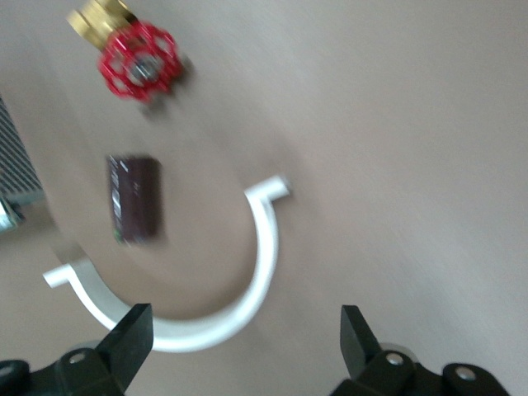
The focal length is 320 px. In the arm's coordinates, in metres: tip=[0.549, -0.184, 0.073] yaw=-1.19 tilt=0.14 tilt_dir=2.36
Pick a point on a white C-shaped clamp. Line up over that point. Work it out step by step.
White C-shaped clamp: pixel (262, 248)
Where the gripper would land: (261, 282)
Error right in the picture: about 0.002 m
Error up in the picture: about 0.023 m
Picture right, in the arm's axes = (cos(yaw), sin(yaw)) = (cos(-1.19), sin(-1.19)) = (0.372, -0.928)
Picture up, in the arm's axes = (-sin(yaw), cos(yaw)) = (0.928, 0.372)
Move = error right * picture right + error up * picture up = 0.002 * (0.372, -0.928) + 0.023 * (0.928, 0.372) = (0.022, 0.007) m
Target = tip + move = (0.549, -0.184) + (0.022, 0.007) = (0.571, -0.177) m
Distance to move = sqrt(0.022^2 + 0.007^2) = 0.023 m
Lined up before the move (within 0.02 m)? 0.023 >= 0.02, so no
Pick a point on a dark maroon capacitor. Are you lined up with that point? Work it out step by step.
Dark maroon capacitor: pixel (134, 200)
Where the gripper would land: (261, 282)
Error right in the picture: about -0.089 m
Error up in the picture: about 0.055 m
Picture right, in the arm's axes = (cos(yaw), sin(yaw)) = (cos(-1.19), sin(-1.19)) = (0.372, -0.928)
Picture up, in the arm's axes = (-sin(yaw), cos(yaw)) = (0.928, 0.372)
Move = error right * picture right + error up * picture up = -0.089 * (0.372, -0.928) + 0.055 * (0.928, 0.372) = (0.018, 0.103) m
Target = tip + move = (0.549, -0.184) + (0.018, 0.103) = (0.567, -0.081) m
Distance to move = sqrt(0.018^2 + 0.103^2) = 0.105 m
Lined up (within 0.02 m)? 0.105 >= 0.02, so no
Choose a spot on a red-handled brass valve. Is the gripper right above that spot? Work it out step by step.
Red-handled brass valve: pixel (136, 62)
Where the gripper would land: (261, 282)
Error right in the picture: about -0.069 m
Error up in the picture: about 0.142 m
Picture right, in the arm's axes = (cos(yaw), sin(yaw)) = (cos(-1.19), sin(-1.19)) = (0.372, -0.928)
Picture up, in the arm's axes = (-sin(yaw), cos(yaw)) = (0.928, 0.372)
Move = error right * picture right + error up * picture up = -0.069 * (0.372, -0.928) + 0.142 * (0.928, 0.372) = (0.106, 0.117) m
Target = tip + move = (0.549, -0.184) + (0.106, 0.117) = (0.655, -0.067) m
Distance to move = sqrt(0.106^2 + 0.117^2) = 0.158 m
Lined up (within 0.02 m)? 0.158 >= 0.02, so no
